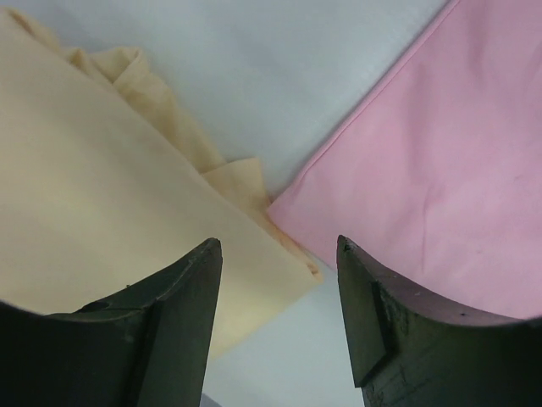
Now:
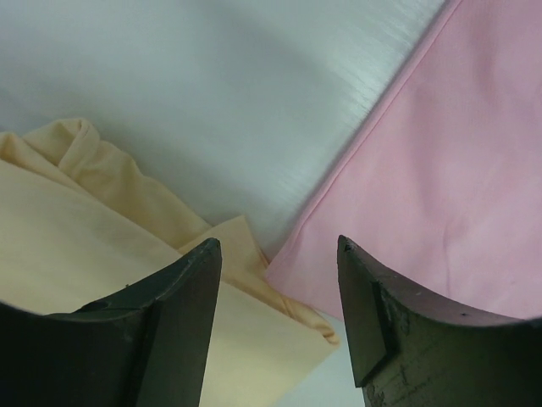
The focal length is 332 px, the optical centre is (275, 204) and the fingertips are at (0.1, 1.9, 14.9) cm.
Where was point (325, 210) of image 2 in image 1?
[327, 161]
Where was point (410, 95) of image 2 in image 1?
[413, 69]
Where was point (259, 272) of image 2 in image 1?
[263, 209]
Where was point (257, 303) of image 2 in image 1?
[259, 232]
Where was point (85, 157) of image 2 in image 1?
[136, 81]
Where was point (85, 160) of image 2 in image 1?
[135, 83]
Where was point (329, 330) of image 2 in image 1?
[315, 269]
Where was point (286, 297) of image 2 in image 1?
[284, 233]
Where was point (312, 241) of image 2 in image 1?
[313, 188]
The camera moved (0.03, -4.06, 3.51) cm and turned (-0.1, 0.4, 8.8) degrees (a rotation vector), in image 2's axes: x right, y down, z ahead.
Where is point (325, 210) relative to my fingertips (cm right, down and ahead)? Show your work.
Same point in image 1: (327, 161)
Lens distortion: small
Without the rotation = (327, 161) rotated by (0.1, -0.4, -8.8) degrees = (317, 153)
Disparity in y = 153 - 210 = -57 px
Pixels from centre = 153 - 204 = -51 px
Depth = (focal length * move down - pixels from centre * move ahead) / disparity = (332 * (-4.06) - (-51) * 3.51) / (-57) = (-1347.92 - (-179.01)) / (-57) = -1168.91 / (-57) = 20.5 cm
Right of the camera = (x - centre x) * depth / focal length = (325 - 275) * 20.5 / 332 = 3.1 cm
Down from the camera = (y - centre y) * depth / focal length = (210 - 204) * 20.5 / 332 = 0.4 cm
Offset = (right, down, depth) - fingertips = (3.1, 0.4, 20.5) - (0.1, 1.9, 14.9) = (3.0, -1.5, 5.6) cm
Between the fingers? no
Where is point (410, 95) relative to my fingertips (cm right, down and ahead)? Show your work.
Same point in image 1: (413, 69)
Lens distortion: small
Without the rotation = (413, 69) rotated by (0.1, -0.4, -8.8) degrees = (388, 49)
Disparity in y = 49 - 95 = -46 px
Pixels from centre = 49 - 204 = -155 px
Depth = (focal length * move down - pixels from centre * move ahead) / disparity = (332 * (-4.06) - (-155) * 3.51) / (-46) = (-1347.92 - (-544.05)) / (-46) = -803.87 / (-46) = 17.5 cm
Right of the camera = (x - centre x) * depth / focal length = (410 - 275) * 17.5 / 332 = 7.1 cm
Down from the camera = (y - centre y) * depth / focal length = (95 - 204) * 17.5 / 332 = -5.7 cm
Offset = (right, down, depth) - fingertips = (7.1, -5.7, 17.5) - (0.1, 1.9, 14.9) = (7.0, -7.6, 2.6) cm
Between the fingers? no
